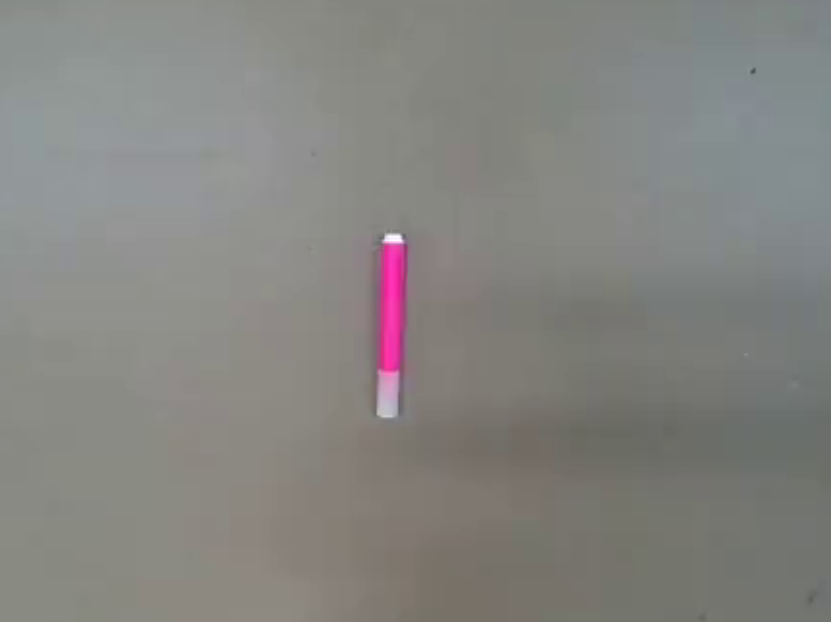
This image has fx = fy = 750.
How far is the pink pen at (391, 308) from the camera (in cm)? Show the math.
True size ~ 13.4 cm
Edge pixels: (387, 418), (394, 234)
Size in the image = sqrt((394 - 387)**2 + (418 - 234)**2) = 184 px
Distance from the camera = focal length * true size / size in the image = 750 * 13.4 / 184 = 54.6 cm
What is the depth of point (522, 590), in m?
0.598
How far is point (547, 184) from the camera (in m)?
0.523
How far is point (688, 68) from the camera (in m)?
0.500
